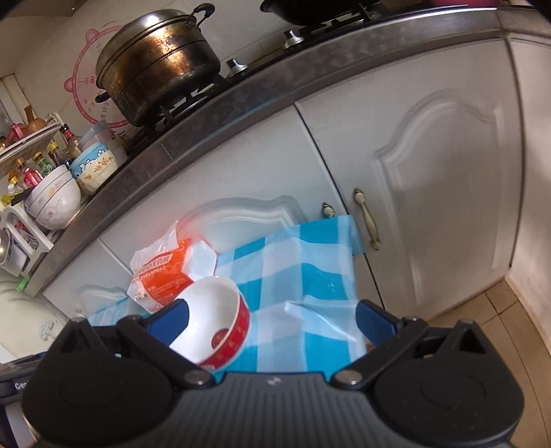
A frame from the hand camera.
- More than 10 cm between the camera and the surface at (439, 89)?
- yes
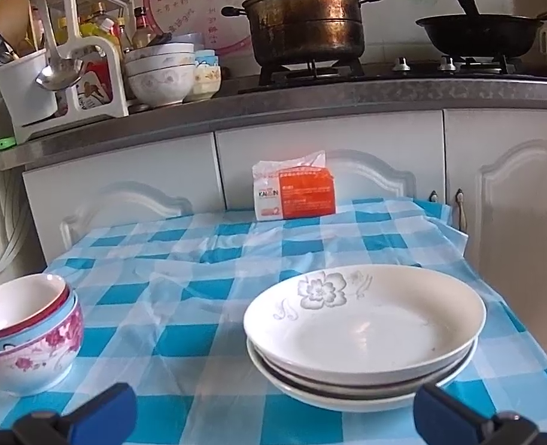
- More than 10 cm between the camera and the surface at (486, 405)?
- yes
